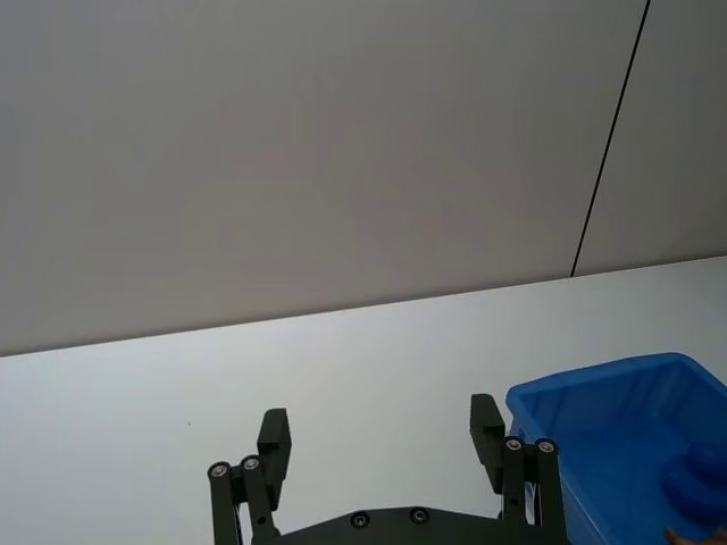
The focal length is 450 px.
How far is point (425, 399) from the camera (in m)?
0.436
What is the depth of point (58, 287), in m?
0.455
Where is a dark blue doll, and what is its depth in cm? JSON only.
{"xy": [695, 481], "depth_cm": 33.2}
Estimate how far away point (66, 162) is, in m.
0.398
